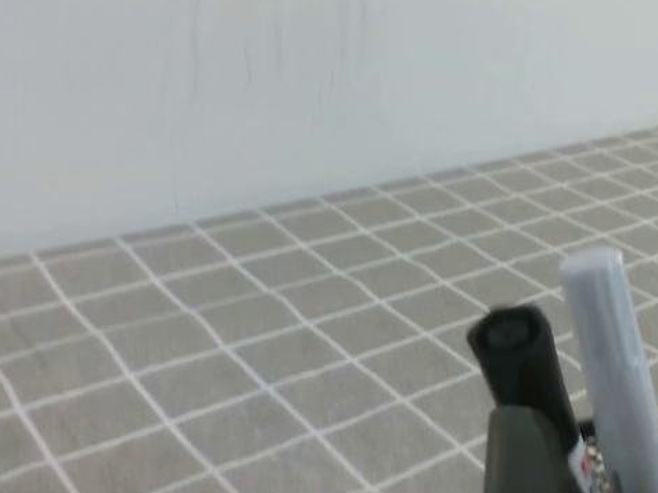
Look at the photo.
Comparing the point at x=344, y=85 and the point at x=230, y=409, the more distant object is the point at x=344, y=85.
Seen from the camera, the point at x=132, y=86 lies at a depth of 19.2 in.
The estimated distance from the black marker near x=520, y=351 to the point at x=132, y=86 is 14.9 in.
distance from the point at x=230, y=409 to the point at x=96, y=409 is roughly 2.2 in
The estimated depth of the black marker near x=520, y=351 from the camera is 6.1 in.
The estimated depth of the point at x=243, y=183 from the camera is 21.8 in.
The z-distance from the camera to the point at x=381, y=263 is 19.6 in.
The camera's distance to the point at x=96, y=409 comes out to 14.1 in.
